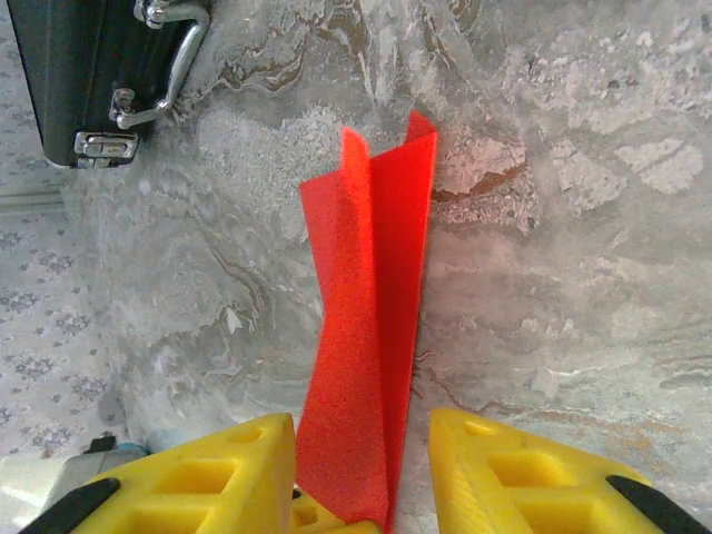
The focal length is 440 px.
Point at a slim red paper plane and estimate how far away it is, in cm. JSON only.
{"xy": [367, 210], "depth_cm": 16.1}
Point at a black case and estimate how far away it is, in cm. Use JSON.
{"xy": [85, 49], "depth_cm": 24.0}
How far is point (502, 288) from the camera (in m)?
0.135
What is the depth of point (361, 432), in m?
0.180
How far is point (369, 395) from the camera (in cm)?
17.6
